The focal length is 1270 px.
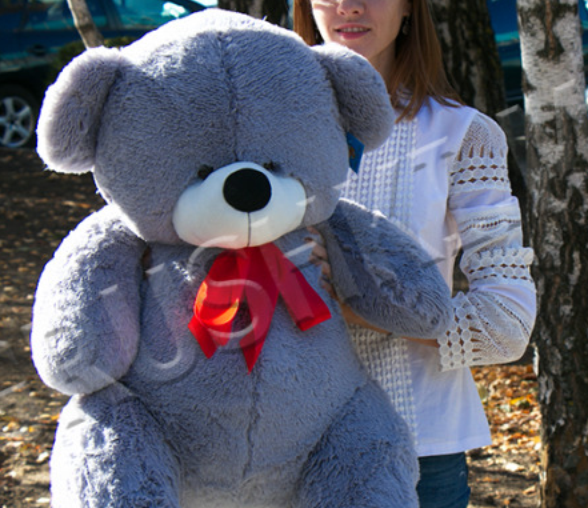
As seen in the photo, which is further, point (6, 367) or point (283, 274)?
point (6, 367)

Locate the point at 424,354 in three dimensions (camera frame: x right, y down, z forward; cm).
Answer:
(25, 19, 244)

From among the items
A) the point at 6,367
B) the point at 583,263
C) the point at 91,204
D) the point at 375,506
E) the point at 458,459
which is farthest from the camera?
the point at 91,204

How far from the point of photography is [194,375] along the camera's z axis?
7.04ft

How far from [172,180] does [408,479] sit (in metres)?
0.66

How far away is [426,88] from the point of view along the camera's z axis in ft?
8.33

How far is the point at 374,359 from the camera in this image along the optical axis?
239 cm

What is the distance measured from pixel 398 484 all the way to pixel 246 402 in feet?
0.99

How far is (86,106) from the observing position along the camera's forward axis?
2.14 meters

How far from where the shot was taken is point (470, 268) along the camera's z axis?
2.44m

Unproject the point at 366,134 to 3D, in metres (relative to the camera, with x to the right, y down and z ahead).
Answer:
(0.13, -0.22, 2.29)

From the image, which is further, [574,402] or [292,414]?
[574,402]

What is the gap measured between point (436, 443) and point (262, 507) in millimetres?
391

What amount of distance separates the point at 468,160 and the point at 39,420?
411cm

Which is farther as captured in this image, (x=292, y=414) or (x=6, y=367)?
(x=6, y=367)

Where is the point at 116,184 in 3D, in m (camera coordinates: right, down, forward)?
(-0.30, -0.12, 2.16)

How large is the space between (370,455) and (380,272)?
1.08ft

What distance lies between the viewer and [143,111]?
7.02ft

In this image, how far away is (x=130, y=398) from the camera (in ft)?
7.04

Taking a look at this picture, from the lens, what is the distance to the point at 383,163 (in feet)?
8.07

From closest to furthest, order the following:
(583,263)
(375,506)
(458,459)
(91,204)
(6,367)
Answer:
(375,506)
(458,459)
(583,263)
(6,367)
(91,204)

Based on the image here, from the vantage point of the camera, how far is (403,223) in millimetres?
2425

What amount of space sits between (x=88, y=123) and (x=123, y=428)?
0.52m
